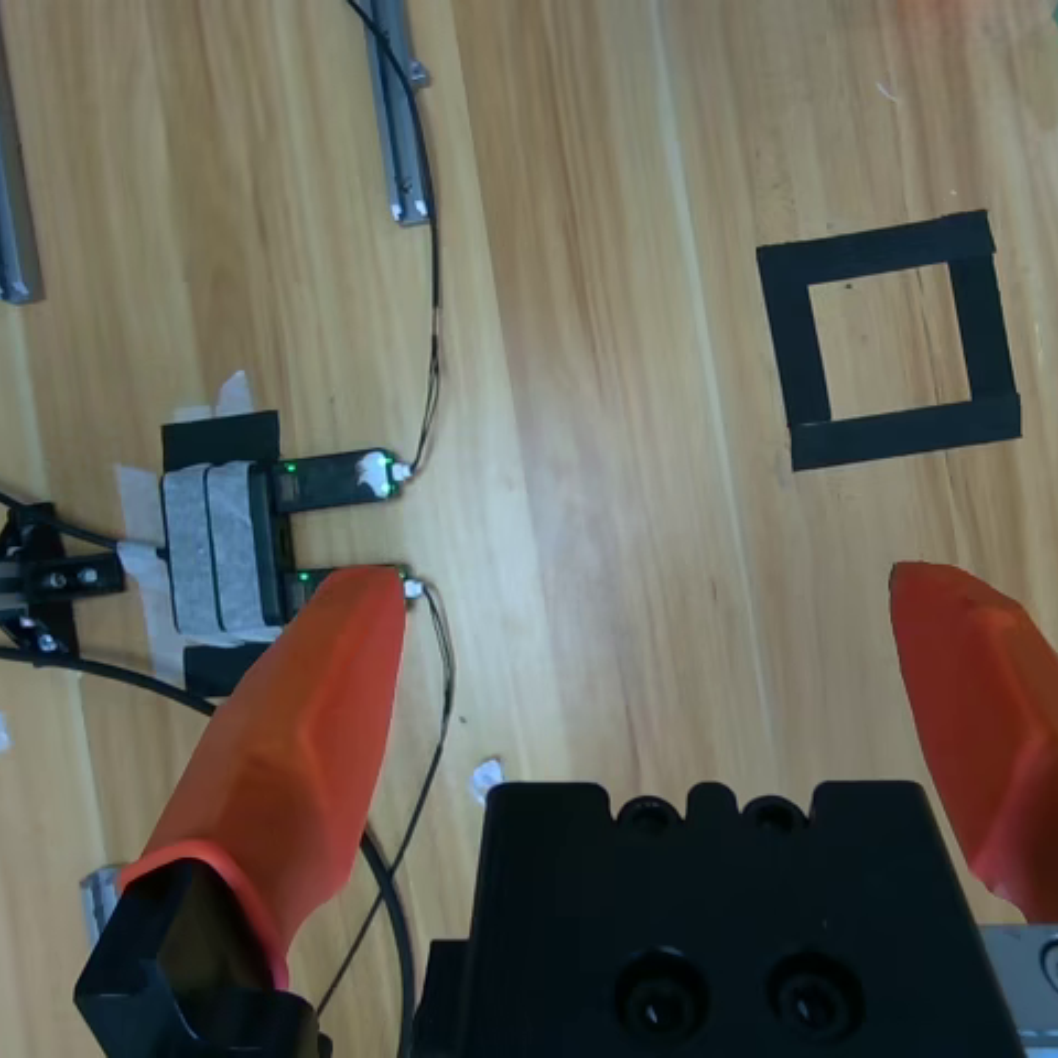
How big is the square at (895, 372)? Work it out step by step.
Physical size ≈ 10.2 cm
Endpoints: (871, 229), (910, 455)
Size in pixels = sqrt((910 - 871)^2 + (455 - 229)^2) = 229 px
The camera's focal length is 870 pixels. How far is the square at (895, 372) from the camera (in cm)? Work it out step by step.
Distance from the camera = focal length * physical size / size in pixels = 870 * 10.2 / 229 = 38.8 cm
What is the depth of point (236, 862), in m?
0.088
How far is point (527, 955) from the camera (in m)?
0.067
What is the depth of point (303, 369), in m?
0.396
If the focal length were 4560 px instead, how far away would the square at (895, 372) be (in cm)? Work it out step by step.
Distance from the camera = focal length * physical size / size in pixels = 4560 * 10.2 / 229 = 203.1 cm
